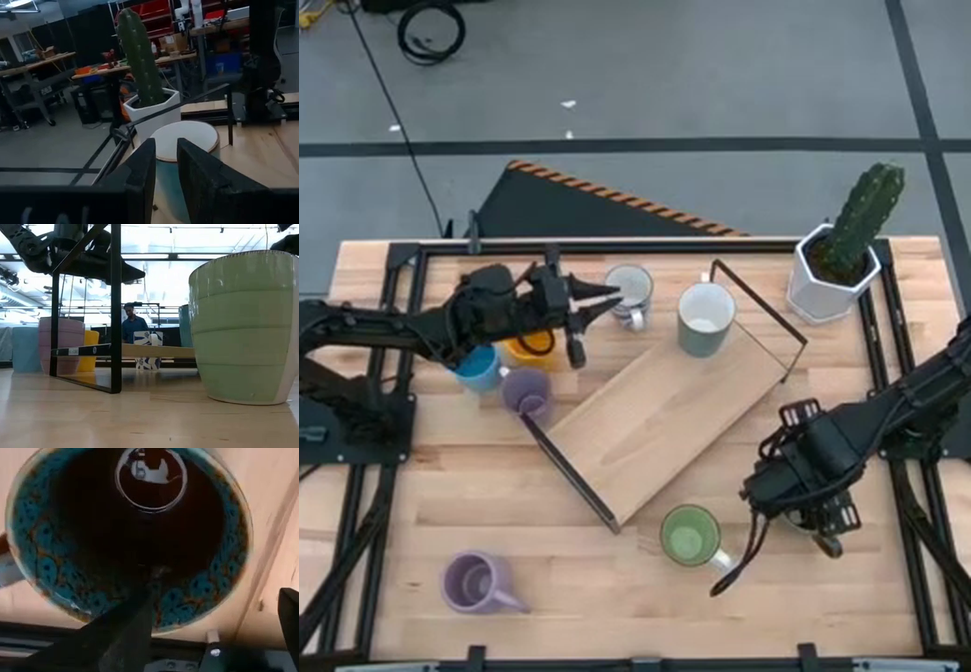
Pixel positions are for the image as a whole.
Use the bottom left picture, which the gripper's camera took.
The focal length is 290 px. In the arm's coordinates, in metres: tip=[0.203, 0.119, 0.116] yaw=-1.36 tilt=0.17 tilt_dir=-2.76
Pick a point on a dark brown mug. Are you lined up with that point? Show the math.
Dark brown mug: pixel (128, 522)
Where the gripper would land: (202, 496)
Offset right in the image ≈ -0.054 m
Offset up in the image ≈ -0.018 m
Image right, in the arm's axes = (cos(yaw), sin(yaw)) = (cos(-1.36), sin(-1.36)) = (0.209, -0.978)
Image up, in the arm's axes = (-sin(yaw), cos(yaw)) = (0.978, 0.209)
Move = offset right × image right + offset up × image up = -0.054 × (0.209, -0.978) + (-0.018) × (0.978, 0.209) = (-0.029, 0.049) m
Target = tip + move = (0.203, 0.119) + (-0.029, 0.049) = (0.174, 0.168) m
Length of the move = √((-0.029)² + 0.049²) = 0.057 m
Lined up (within 0.02 m)? 0.057 ≥ 0.02, so no
